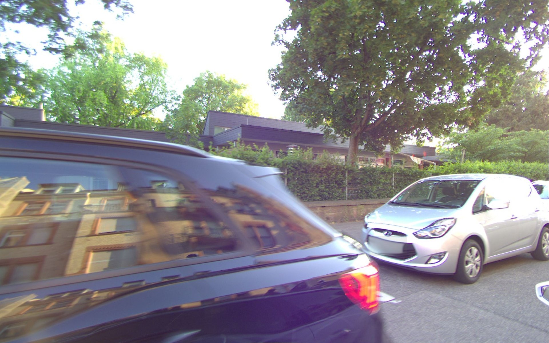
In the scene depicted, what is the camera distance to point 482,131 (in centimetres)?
2101

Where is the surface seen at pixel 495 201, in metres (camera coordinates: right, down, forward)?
(3.42, 0.42, 4.39)

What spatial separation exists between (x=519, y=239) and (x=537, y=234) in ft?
2.02

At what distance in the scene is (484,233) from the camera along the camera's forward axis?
4.36 meters

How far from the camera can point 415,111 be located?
10.6m

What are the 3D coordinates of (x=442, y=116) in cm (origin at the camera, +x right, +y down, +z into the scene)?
(684, -227, 1162)

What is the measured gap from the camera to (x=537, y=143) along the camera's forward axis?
24334 mm

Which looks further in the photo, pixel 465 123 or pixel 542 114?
pixel 542 114

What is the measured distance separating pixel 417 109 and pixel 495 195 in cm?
676

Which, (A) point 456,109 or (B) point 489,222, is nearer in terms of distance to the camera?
(B) point 489,222

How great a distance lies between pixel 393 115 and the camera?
1138 cm

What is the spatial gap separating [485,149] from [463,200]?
21001 millimetres

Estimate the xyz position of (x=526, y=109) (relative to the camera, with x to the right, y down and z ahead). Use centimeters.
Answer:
(3423, -846, 3861)

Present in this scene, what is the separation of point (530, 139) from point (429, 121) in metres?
20.1

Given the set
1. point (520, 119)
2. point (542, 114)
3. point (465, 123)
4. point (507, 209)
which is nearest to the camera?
point (507, 209)

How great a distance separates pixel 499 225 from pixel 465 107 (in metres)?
10.4

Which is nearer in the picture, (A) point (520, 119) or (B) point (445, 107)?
(B) point (445, 107)

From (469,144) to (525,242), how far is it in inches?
780

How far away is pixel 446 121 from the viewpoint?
13.4m

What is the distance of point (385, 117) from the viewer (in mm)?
13121

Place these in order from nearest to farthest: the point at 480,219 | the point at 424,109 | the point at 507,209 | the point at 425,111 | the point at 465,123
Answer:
the point at 480,219 < the point at 507,209 < the point at 425,111 < the point at 424,109 < the point at 465,123

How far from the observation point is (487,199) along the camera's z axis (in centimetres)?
444

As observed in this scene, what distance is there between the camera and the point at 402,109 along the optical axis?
35.6 feet
